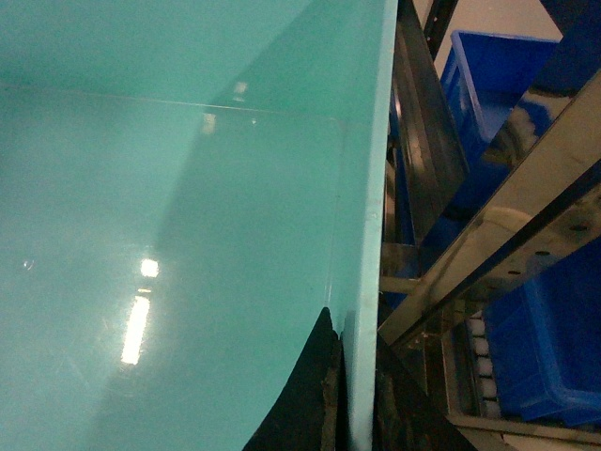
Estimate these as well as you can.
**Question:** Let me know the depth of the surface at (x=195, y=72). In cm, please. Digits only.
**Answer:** 19.3

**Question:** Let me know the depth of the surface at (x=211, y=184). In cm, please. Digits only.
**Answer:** 19.7

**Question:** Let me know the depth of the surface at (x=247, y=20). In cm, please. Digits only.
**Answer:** 16.3

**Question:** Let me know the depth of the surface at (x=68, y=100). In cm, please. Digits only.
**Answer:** 21.3

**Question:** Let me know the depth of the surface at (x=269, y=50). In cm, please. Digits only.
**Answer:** 17.5

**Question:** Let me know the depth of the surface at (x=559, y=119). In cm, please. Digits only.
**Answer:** 18.8

